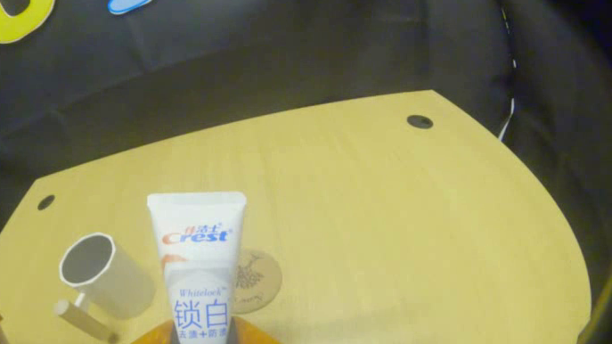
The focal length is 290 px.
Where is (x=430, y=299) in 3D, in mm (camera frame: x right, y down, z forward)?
(136, 130, 239)

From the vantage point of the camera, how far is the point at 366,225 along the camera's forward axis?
12.78 inches

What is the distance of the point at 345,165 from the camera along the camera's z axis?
42.5cm

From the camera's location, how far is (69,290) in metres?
0.239

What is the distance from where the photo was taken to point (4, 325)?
0.164 meters

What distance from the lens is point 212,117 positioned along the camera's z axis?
588mm

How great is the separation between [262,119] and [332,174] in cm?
25.7

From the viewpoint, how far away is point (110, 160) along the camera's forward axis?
1.699ft

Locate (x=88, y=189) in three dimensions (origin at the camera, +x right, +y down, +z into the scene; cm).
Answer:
(-41.1, 2.9, 42.9)

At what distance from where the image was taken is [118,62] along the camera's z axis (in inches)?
18.23

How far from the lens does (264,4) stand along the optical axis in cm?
45.9

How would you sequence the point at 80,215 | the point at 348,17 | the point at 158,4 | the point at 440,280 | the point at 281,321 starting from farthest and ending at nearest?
the point at 348,17 > the point at 158,4 > the point at 80,215 > the point at 440,280 > the point at 281,321

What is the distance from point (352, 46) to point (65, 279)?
0.637 metres

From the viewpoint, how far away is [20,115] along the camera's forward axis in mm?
415

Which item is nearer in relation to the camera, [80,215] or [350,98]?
[80,215]

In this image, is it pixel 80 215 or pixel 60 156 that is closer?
pixel 80 215

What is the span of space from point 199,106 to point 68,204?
359 mm

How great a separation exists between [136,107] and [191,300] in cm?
58.2

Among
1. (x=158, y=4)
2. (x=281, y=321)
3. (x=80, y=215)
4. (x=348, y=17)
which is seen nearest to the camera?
(x=281, y=321)

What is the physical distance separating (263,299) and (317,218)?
0.423ft

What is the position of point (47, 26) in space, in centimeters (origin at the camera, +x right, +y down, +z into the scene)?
(-49.6, -40.2, 35.1)

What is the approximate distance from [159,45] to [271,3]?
24.3cm

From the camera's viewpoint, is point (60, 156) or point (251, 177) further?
point (60, 156)
